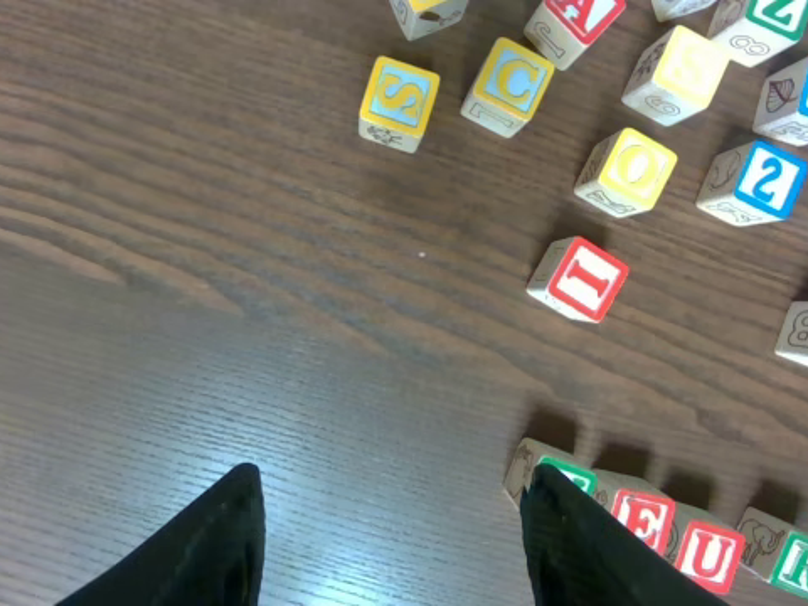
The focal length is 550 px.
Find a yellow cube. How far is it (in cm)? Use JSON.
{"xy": [403, 86], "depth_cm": 24.2}
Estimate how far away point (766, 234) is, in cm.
28.7
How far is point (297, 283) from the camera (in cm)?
27.1
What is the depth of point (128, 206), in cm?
26.5
